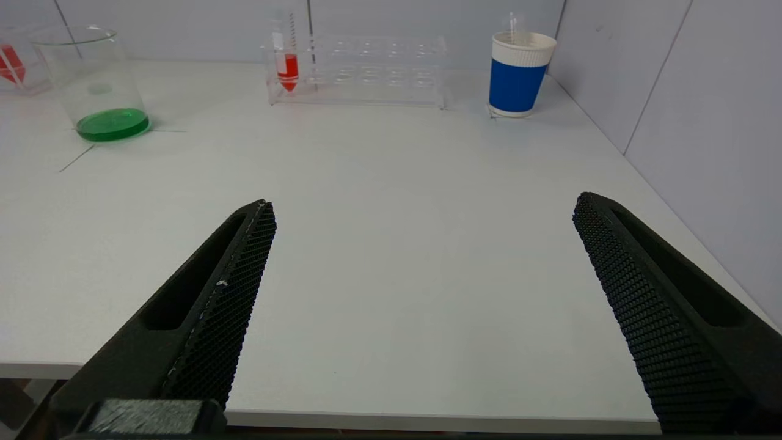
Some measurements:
Determine whether the blue-sleeved paper cup is wider than 10cm.
A) No B) Yes
A
What's the end-to-end length of the blue-sleeved paper cup?
A) 8.9cm B) 6.1cm
A
